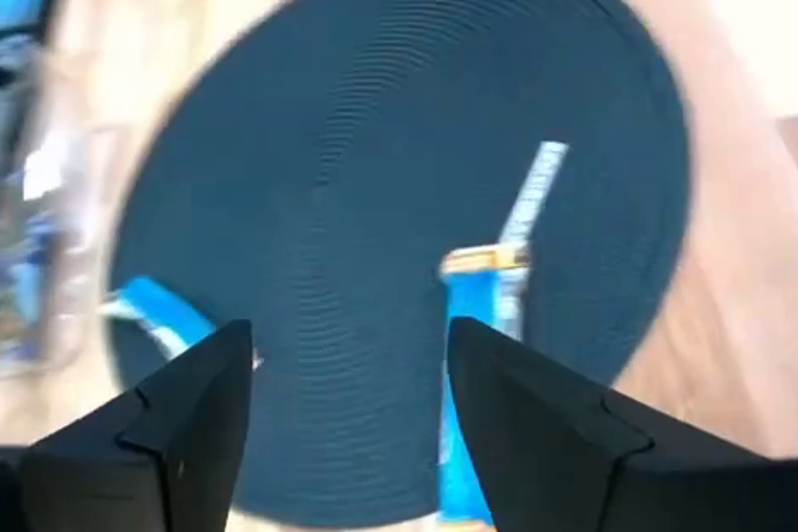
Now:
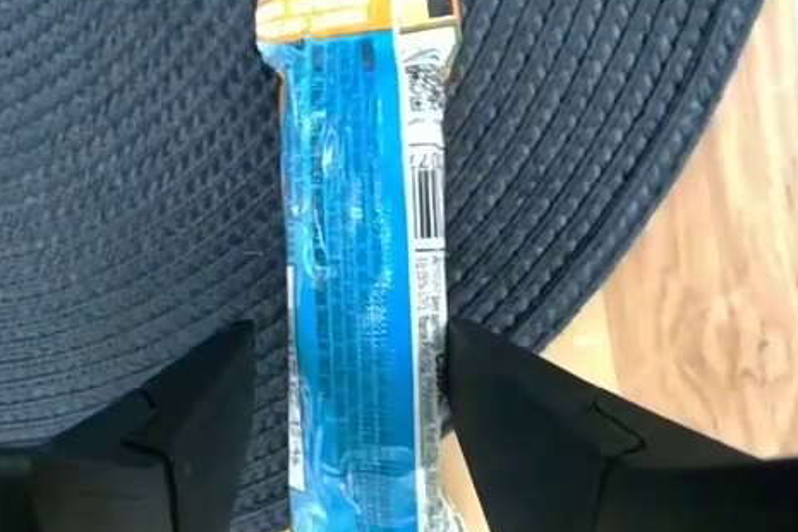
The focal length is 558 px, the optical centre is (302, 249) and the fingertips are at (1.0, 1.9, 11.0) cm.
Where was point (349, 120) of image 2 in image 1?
[477, 301]
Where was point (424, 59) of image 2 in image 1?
[510, 278]
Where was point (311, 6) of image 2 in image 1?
[464, 260]
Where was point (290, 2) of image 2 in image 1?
[456, 260]
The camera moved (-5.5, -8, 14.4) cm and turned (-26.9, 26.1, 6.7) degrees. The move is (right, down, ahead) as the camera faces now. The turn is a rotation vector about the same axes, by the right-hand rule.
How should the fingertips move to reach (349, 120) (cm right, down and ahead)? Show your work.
Same point in image 1: (477, 301)
Lens distortion: small
Corrected for the turn = (477, 301) rotated by (26.9, -26.1, -6.7) degrees = (204, 20)
Disparity in x = 204 - 349 = -145 px
Pixels from centre = 204 - 302 = -98 px
Depth = (focal length * move right - pixels from centre * move ahead) / disparity = (558 * (-5.5) - (-98) * 14.4) / (-145) = (-3069 - (-1411.2)) / (-145) = -1657.8 / (-145) = 11.4 cm
Right of the camera = (x - centre x) * depth / focal length = (349 - 302) * 11.4 / 558 = 1.0 cm
Down from the camera = (y - centre y) * depth / focal length = (120 - 249) * 11.4 / 558 = -2.6 cm
Offset = (right, down, depth) - fingertips = (1.0, -2.6, 11.4) - (1.0, 1.9, 11.0) = (0.0, -4.5, 0.4) cm
If I closed now, would that point be between the fingertips? no
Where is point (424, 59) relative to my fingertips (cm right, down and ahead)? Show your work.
Same point in image 1: (510, 278)
Lens distortion: small
Corrected for the turn = (510, 278) rotated by (26.9, -26.1, -6.7) degrees = (235, -7)
Disparity in x = 235 - 424 = -189 px
Pixels from centre = 235 - 302 = -67 px
Depth = (focal length * move right - pixels from centre * move ahead) / disparity = (558 * (-5.5) - (-67) * 14.4) / (-189) = (-3069 - (-964.8)) / (-189) = -2104.2 / (-189) = 11.1 cm
Right of the camera = (x - centre x) * depth / focal length = (424 - 302) * 11.1 / 558 = 2.4 cm
Down from the camera = (y - centre y) * depth / focal length = (59 - 249) * 11.1 / 558 = -3.8 cm
Offset = (right, down, depth) - fingertips = (2.4, -3.8, 11.1) - (1.0, 1.9, 11.0) = (1.4, -5.7, 0.1) cm
If I closed now, would that point be between the fingertips? no
